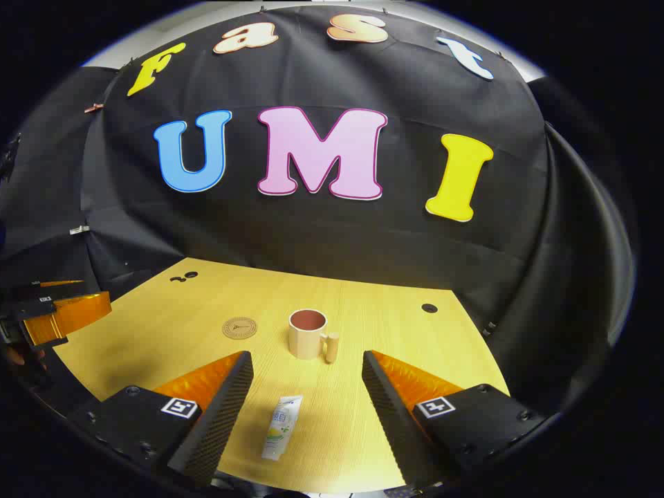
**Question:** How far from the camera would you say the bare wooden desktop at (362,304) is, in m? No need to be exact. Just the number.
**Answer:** 0.61

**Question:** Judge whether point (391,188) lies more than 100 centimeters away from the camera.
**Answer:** No

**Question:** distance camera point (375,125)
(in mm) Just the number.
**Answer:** 510

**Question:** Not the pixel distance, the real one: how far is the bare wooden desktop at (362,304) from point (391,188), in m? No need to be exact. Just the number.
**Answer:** 0.38

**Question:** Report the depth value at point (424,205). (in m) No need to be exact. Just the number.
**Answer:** 0.60

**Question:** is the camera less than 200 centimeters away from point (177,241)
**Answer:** Yes

